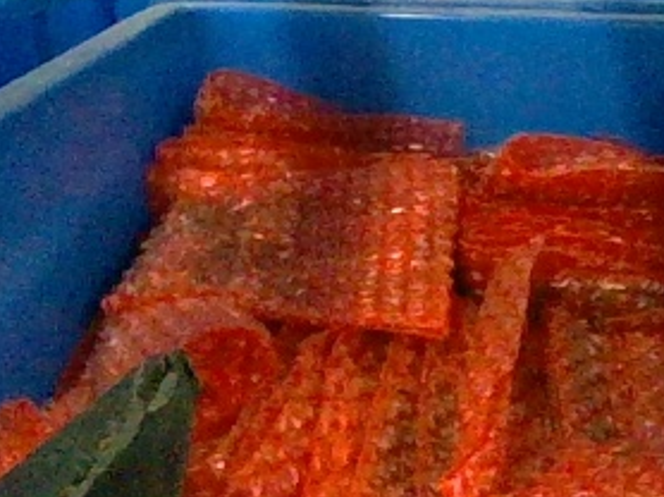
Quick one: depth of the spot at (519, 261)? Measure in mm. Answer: roughly 392mm
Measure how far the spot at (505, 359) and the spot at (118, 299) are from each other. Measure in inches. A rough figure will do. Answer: roughly 6in
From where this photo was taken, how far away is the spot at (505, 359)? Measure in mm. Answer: roughly 341mm
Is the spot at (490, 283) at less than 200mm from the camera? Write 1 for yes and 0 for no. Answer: 0
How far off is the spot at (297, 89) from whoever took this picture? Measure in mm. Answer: roughly 545mm
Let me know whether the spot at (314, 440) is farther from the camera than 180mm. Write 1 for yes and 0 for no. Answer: 1
